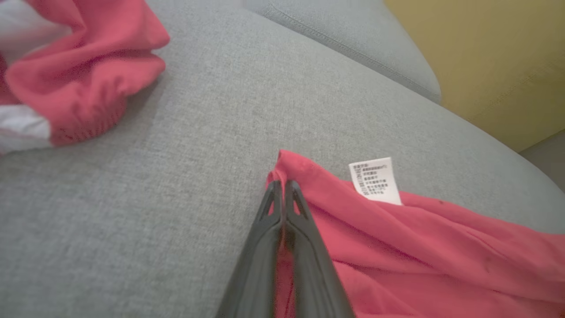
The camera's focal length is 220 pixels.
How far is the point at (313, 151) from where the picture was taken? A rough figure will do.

15 centimeters.

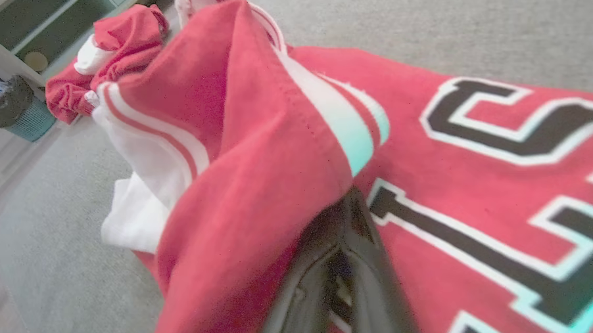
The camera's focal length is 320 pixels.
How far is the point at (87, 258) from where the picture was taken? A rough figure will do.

22 centimeters.

